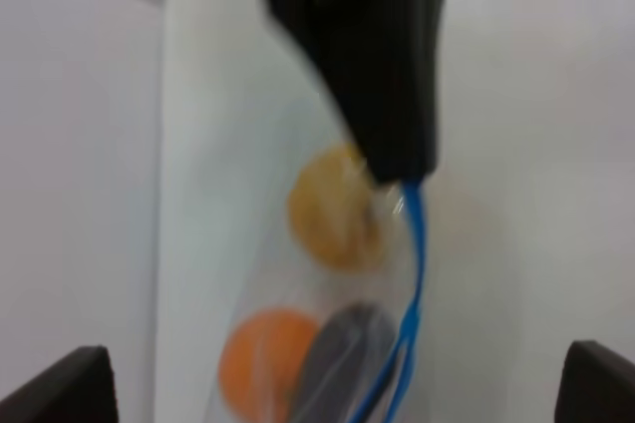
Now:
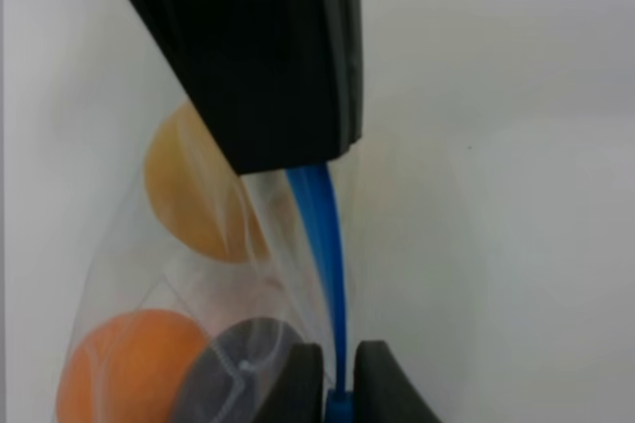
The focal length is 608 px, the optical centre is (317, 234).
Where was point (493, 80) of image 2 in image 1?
[543, 127]
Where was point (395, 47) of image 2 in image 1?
[473, 106]
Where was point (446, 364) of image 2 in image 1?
[515, 330]
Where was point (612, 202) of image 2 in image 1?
[629, 208]
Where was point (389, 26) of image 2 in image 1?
[468, 92]
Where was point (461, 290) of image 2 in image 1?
[525, 275]
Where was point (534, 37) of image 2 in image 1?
[571, 97]
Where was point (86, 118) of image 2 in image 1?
[233, 165]
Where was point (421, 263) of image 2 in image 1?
[495, 257]
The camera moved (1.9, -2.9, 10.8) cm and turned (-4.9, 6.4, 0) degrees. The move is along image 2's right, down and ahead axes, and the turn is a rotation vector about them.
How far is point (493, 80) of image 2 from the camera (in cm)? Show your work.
Same point in image 1: (543, 127)
Lens distortion: small
Without the rotation = (543, 127) rotated by (4.9, -6.4, 0) degrees = (472, 77)
Disparity in x = 472 − 493 = -21 px
Pixels from centre = 472 − 317 = 155 px
Depth = (focal length × move right − pixels from centre × move ahead) / disparity = (608 × 1.9 − 155 × 10.8) / (-21) = (1155.2 − 1674) / (-21) = -518.8 / (-21) = 24.7 cm
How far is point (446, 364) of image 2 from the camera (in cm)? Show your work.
Same point in image 1: (515, 330)
Lens distortion: small
Without the rotation = (515, 330) rotated by (4.9, -6.4, 0) degrees = (441, 275)
Disparity in y = 275 − 364 = -89 px
Pixels from centre = 275 − 234 = 41 px
Depth = (focal length × move down − pixels from centre × move ahead) / disparity = (608 × (-2.9) − 41 × 10.8) / (-89) = (-1763.2 − 442.8) / (-89) = -2206 / (-89) = 24.8 cm
